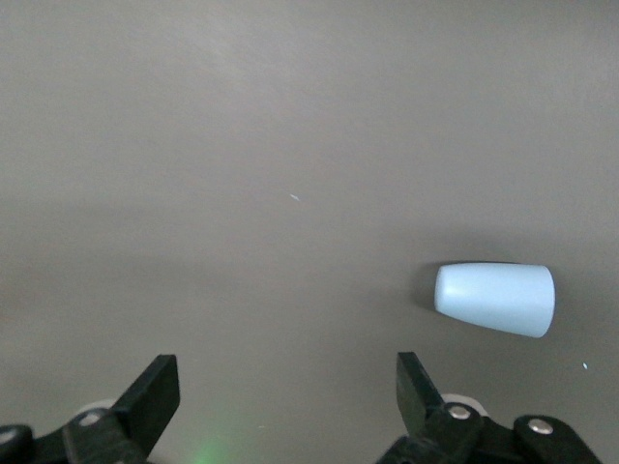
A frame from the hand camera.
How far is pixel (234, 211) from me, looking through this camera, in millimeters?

467

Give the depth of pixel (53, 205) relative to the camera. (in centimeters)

50.6

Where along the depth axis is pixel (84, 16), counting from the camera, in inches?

17.0

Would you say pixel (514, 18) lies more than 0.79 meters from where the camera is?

no

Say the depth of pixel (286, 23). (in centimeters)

40.0

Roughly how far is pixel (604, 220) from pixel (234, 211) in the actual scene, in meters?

0.419

